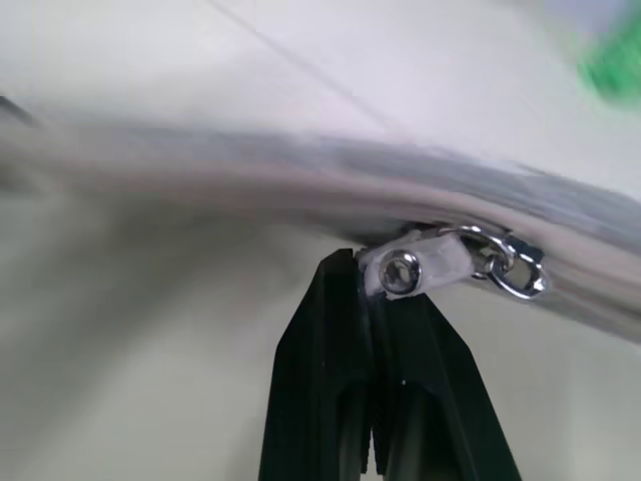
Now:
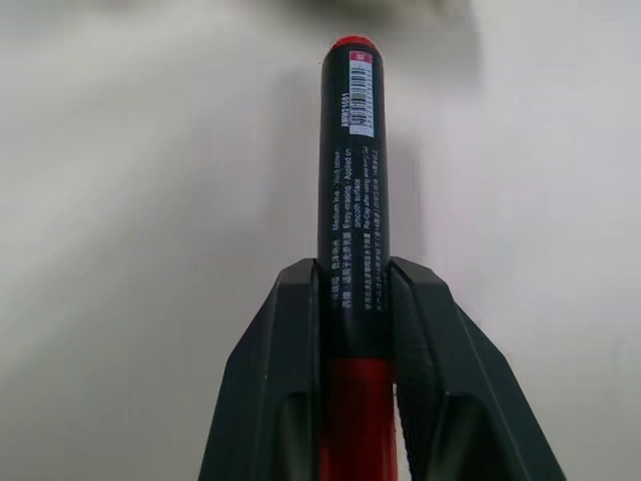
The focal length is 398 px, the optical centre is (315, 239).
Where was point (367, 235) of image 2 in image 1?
moved
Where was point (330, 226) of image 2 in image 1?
moved
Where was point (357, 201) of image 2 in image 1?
moved
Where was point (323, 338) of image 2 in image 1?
on the gripper
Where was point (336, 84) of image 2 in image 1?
moved
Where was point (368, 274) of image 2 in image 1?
moved
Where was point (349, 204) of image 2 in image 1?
moved
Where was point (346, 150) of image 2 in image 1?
moved
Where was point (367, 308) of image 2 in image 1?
moved
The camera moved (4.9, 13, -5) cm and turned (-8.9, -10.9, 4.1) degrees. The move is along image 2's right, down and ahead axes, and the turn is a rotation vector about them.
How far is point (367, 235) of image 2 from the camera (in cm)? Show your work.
Match in image 1: it moved, so can't triangulate
Estimated depth ≈ 8.7 cm
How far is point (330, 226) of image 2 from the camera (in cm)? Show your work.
Match in image 1: it moved, so can't triangulate
Estimated depth ≈ 9.0 cm
